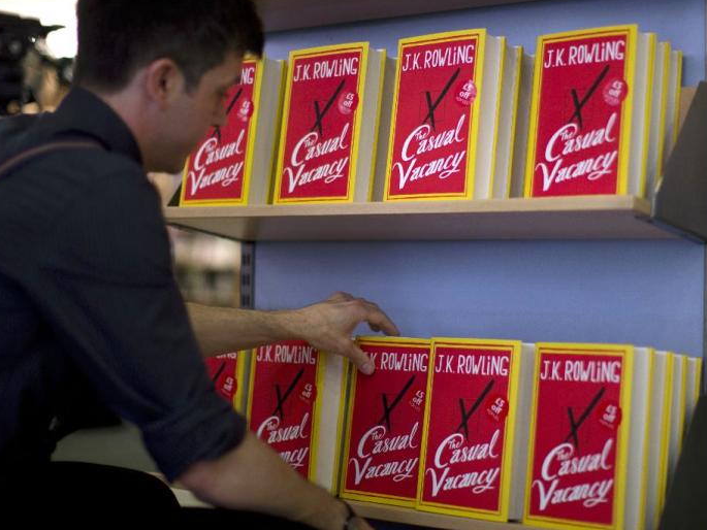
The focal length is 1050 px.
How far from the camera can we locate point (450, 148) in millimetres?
1874

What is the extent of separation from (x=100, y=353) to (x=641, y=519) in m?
0.92

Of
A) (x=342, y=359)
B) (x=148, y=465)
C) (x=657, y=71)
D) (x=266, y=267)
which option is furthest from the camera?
(x=148, y=465)

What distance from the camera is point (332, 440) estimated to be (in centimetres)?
204

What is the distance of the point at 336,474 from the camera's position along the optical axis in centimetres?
204

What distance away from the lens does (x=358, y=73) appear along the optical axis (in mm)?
2035

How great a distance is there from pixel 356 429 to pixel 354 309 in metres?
0.23

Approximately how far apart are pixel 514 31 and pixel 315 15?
1.48 feet

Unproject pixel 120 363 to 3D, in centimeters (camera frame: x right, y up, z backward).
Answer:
(-27, -12, -125)

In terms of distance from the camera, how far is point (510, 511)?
1.81 m

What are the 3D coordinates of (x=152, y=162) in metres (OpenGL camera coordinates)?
(-0.29, 0.15, -1.51)

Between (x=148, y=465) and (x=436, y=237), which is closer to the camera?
(x=436, y=237)

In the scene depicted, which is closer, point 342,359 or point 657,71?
point 657,71

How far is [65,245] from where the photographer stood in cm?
122

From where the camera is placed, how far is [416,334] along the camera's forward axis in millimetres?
2272

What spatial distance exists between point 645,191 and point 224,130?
2.95ft

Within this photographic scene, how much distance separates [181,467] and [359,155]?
887 millimetres

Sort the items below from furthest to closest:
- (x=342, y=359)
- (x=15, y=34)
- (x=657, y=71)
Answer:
(x=15, y=34)
(x=342, y=359)
(x=657, y=71)

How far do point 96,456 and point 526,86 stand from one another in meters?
3.83

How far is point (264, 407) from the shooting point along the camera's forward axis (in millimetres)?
2163

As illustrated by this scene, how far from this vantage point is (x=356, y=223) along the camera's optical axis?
81.0 inches

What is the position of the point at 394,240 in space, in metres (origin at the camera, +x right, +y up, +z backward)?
(0.09, 0.05, -2.30)

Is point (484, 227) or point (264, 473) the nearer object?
point (264, 473)
